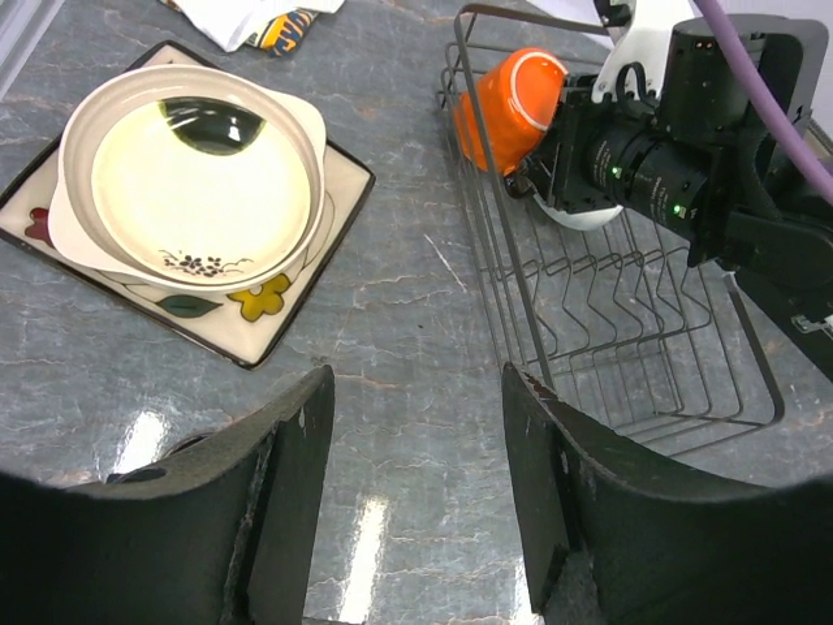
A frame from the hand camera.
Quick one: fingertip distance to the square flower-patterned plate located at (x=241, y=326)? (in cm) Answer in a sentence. The separation between the fingertips and the square flower-patterned plate located at (x=241, y=326) measures 27.8 cm.
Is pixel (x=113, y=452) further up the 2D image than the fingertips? No.
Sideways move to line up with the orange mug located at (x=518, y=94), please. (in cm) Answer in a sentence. The side-to-side move that centers the gripper on the orange mug located at (x=518, y=94) is 8.3 cm to the right.
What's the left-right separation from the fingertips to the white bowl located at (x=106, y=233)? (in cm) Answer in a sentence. The side-to-side move that centers the gripper on the white bowl located at (x=106, y=233) is 21.7 cm to the left.
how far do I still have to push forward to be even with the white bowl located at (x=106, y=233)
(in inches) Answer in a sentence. Ignoring sideways offset, the white bowl located at (x=106, y=233) is ahead of the fingertips along the gripper's pointing direction by 7.2 in.
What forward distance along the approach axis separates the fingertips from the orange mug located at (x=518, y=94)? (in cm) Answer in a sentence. Along the gripper's pointing direction, the orange mug located at (x=518, y=94) lies ahead of the fingertips by 33.9 cm.
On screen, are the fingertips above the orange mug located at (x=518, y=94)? No.
